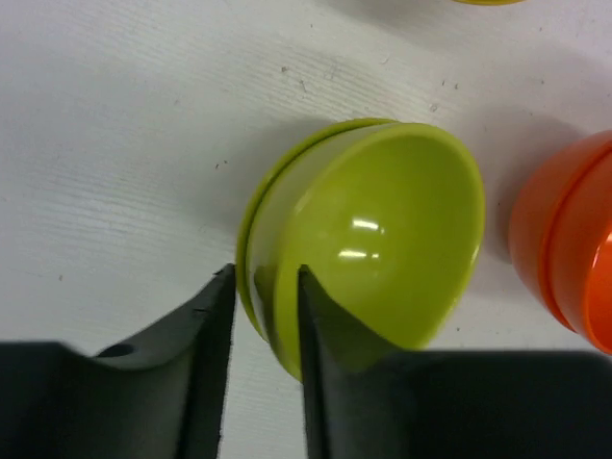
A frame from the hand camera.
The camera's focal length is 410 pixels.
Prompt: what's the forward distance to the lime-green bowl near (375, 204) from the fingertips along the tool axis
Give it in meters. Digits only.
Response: 0.06

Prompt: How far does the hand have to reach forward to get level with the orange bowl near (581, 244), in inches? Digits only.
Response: 1

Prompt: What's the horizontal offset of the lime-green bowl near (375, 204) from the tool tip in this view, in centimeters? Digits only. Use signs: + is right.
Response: 5

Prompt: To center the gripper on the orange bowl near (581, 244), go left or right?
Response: right

